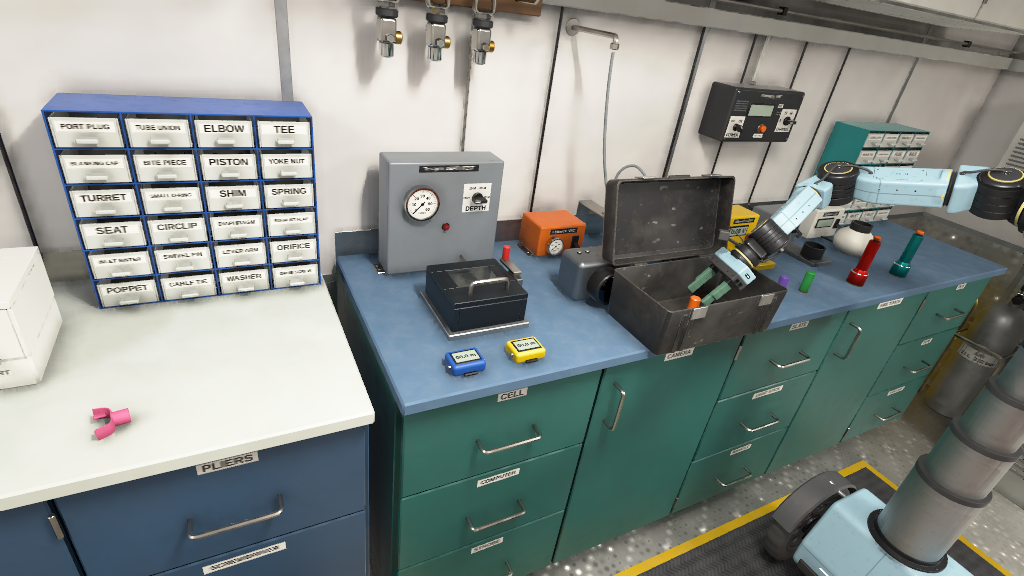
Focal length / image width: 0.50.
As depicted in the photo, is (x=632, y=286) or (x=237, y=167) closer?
(x=237, y=167)

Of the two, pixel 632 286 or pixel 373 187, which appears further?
pixel 373 187

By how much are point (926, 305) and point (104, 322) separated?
8.116 feet

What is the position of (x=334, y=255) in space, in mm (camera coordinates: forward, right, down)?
(1417, -478, -88)

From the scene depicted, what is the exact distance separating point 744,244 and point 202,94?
1.262m

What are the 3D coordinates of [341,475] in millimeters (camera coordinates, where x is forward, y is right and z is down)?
(1004, -325, 358)

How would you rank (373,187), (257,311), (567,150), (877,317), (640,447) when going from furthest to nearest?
(877,317) > (567,150) > (640,447) > (373,187) > (257,311)

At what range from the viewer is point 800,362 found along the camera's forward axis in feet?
5.157

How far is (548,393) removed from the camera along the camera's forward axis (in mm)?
1167

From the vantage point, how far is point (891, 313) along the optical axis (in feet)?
5.920

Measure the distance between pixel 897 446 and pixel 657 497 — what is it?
1500 mm

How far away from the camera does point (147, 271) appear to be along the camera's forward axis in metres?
1.085

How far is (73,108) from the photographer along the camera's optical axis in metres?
0.919

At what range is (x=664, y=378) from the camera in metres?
1.353

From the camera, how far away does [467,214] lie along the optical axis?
1.367 metres

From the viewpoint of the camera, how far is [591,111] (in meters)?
1.563

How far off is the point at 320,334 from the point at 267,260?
0.248 meters

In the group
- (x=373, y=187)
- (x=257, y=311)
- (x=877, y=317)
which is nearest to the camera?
(x=257, y=311)

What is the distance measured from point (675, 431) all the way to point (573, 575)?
0.588 m

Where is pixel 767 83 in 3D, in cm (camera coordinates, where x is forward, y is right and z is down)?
(183.3, 89.0, -71.3)

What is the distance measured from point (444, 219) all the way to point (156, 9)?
70.7cm

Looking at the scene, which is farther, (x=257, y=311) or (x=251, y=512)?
(x=257, y=311)

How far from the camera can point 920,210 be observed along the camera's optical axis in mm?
2796
